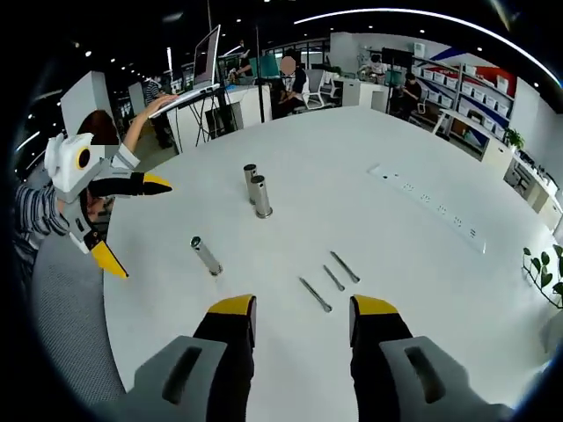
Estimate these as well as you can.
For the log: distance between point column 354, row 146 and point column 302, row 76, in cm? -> About 207.0 centimetres.
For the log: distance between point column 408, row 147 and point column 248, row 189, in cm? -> About 50.6 centimetres.
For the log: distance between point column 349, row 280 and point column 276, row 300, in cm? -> About 8.8 centimetres.
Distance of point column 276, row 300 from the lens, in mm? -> About 191 millimetres.
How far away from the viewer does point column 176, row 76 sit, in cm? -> About 272.3 centimetres.
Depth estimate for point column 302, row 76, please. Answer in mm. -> About 1832 millimetres.
